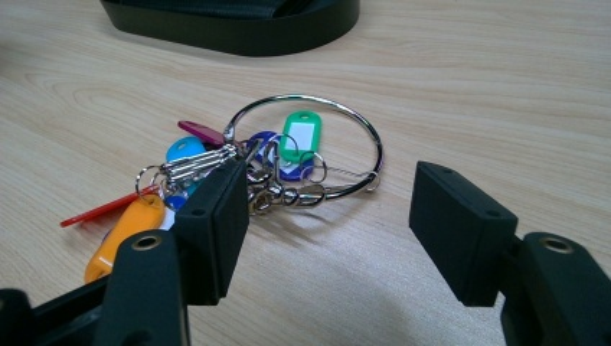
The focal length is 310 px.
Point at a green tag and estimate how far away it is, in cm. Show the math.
Position in the image: (304, 123)
Endpoints: (287, 134), (318, 139)
Apparent size = sqrt((318 - 287)^2 + (139 - 134)^2) = 31 px
Physical size: about 1.9 cm
Depth = focal length * physical size / apparent size = 310 * 1.9 / 31 = 19.0 cm
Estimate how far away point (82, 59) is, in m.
0.288
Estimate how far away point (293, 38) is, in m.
0.247
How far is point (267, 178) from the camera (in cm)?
13.8
